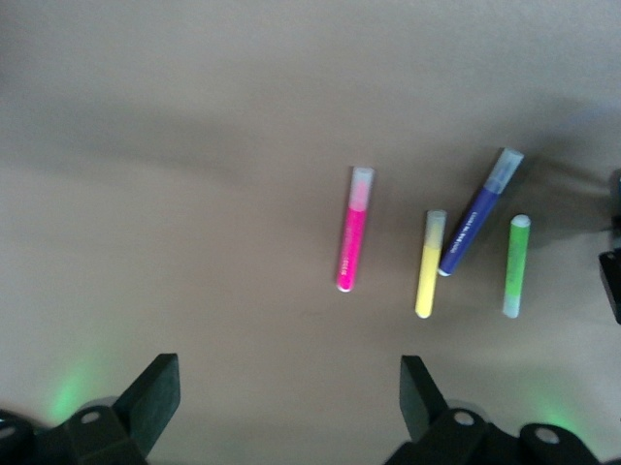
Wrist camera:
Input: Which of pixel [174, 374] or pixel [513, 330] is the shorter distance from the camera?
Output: pixel [174, 374]
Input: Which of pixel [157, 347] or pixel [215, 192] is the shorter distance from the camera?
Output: pixel [215, 192]
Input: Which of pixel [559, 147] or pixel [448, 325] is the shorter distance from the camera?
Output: pixel [559, 147]
